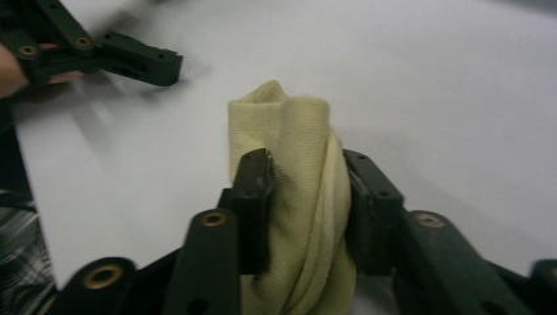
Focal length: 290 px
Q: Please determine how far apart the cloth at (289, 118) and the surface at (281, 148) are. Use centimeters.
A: 1.0
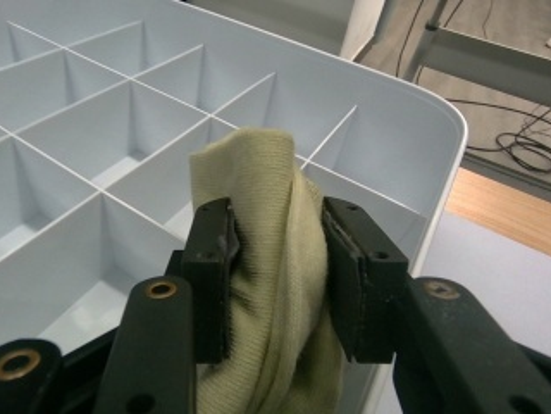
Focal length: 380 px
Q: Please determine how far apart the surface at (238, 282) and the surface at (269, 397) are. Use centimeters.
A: 2.6
